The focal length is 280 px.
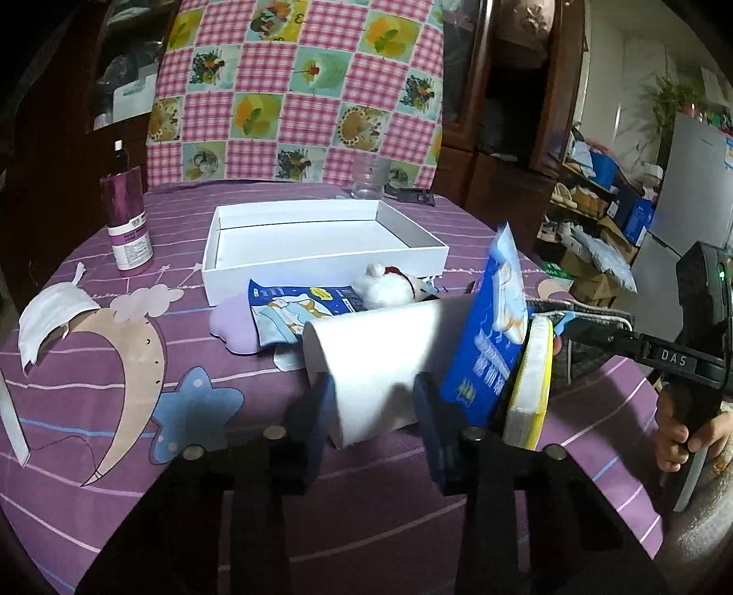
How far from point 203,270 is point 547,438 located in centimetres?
34.8

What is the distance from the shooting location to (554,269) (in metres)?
1.041

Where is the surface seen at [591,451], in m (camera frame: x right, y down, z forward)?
(0.194, 0.128, 0.167)

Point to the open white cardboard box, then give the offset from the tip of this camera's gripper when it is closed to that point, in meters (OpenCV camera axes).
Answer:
(321, 238), offset (-0.075, -0.135, 0.269)

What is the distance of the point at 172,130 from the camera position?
44.7 cm

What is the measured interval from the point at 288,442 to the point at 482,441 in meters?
0.056

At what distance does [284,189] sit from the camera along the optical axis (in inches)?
22.86

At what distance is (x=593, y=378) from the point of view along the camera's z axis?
0.238 meters

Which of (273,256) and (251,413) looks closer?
(251,413)

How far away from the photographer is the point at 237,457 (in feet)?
0.211

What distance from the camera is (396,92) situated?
1.610ft

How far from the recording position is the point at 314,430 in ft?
0.270

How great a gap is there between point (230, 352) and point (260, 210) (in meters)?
0.260

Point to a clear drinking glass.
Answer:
(371, 181)

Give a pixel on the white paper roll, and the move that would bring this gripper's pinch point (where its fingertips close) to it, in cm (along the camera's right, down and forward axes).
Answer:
(380, 362), offset (0.5, -0.4, 2.3)

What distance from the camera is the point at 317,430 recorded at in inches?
3.35

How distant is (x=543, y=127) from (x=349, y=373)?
721 millimetres

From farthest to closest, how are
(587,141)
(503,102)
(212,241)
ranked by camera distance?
1. (587,141)
2. (503,102)
3. (212,241)

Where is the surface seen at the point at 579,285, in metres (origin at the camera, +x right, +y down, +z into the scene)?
(0.919, -0.097, 1.001)

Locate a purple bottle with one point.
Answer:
[128, 220]

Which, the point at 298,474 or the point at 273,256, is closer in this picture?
the point at 298,474
